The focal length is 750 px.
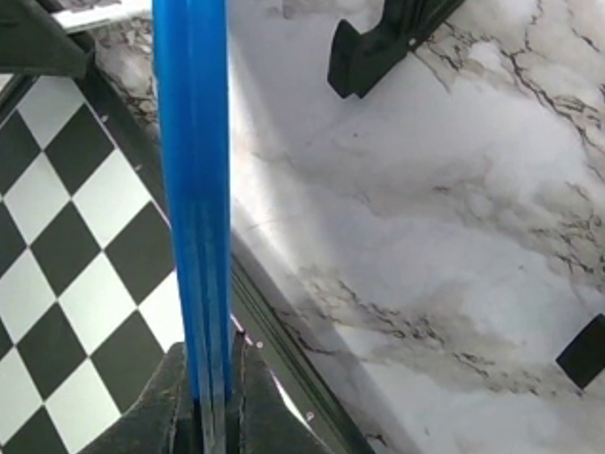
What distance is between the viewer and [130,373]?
327mm

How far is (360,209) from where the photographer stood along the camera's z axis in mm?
315

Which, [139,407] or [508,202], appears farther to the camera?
[508,202]

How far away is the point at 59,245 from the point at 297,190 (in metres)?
0.123

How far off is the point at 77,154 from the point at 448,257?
189mm

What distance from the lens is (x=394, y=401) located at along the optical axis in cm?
29.4

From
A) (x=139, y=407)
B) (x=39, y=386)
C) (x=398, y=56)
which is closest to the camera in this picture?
(x=139, y=407)

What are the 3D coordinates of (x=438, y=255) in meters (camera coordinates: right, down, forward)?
(0.053, 0.011, 0.297)

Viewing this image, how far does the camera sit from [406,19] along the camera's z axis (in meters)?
0.299

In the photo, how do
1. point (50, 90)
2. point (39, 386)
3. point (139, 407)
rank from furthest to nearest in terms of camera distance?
point (50, 90)
point (39, 386)
point (139, 407)

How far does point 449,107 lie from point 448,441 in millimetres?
131

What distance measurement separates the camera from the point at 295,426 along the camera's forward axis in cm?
9.8

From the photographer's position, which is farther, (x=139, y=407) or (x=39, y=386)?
(x=39, y=386)

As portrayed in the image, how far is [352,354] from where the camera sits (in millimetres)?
305

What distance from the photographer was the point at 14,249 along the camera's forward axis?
0.375 m

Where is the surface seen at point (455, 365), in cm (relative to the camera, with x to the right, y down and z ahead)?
(5.8, 5.3, 28.6)

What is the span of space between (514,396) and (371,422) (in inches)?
2.22

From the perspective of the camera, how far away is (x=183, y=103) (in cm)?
7.2

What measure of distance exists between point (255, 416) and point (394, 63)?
24.1 centimetres

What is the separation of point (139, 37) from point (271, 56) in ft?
0.274

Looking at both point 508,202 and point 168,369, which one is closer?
point 168,369

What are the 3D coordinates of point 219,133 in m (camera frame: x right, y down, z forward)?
(-0.008, -0.009, 0.075)

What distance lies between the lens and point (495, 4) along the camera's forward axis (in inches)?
12.00
